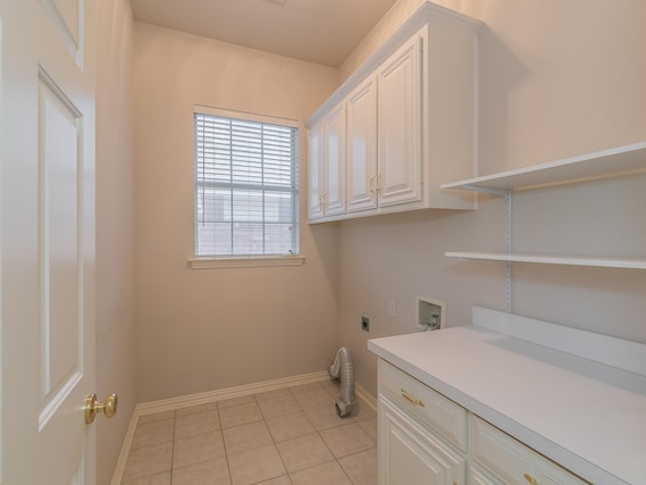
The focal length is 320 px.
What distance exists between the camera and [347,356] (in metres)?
2.60

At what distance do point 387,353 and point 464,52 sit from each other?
1475 millimetres

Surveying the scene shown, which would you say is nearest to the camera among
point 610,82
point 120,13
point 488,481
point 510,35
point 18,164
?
point 18,164

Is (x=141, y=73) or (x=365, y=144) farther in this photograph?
(x=141, y=73)

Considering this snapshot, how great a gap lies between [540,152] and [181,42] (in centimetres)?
266

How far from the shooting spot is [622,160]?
961 mm

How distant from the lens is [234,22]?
2437 millimetres

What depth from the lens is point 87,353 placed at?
0.84 m

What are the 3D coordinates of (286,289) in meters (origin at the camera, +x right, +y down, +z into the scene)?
(-0.32, 0.42, 2.91)

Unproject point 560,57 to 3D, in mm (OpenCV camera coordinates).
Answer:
(935, -729, 1259)

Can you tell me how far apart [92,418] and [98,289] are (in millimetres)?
825

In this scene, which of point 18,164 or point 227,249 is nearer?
point 18,164

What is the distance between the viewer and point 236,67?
2.73 m

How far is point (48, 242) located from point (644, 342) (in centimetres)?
164

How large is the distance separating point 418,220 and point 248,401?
1.98 meters

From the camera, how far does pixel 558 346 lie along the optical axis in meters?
1.26

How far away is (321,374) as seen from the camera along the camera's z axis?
9.98ft

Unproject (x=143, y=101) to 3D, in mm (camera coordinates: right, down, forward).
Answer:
(-1357, -1066, 2474)

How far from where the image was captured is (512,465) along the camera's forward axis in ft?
2.72

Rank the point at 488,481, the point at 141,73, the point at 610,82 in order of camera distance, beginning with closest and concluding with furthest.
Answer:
the point at 488,481 → the point at 610,82 → the point at 141,73

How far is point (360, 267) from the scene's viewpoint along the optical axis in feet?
9.06

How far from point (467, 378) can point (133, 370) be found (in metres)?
2.35

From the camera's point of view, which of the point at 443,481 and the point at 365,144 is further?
the point at 365,144
